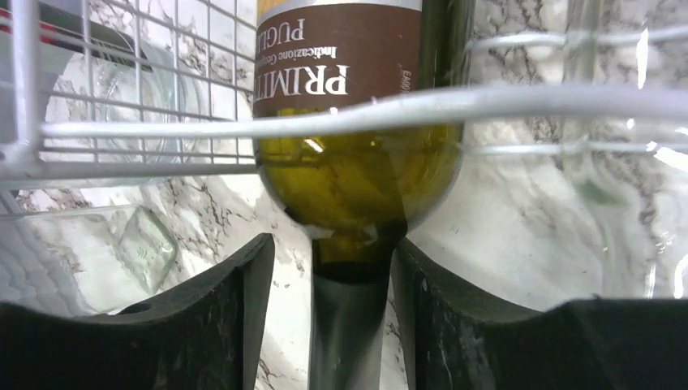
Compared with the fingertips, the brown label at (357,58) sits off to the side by 8 millimeters to the right.
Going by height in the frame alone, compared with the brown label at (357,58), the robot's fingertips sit lower.
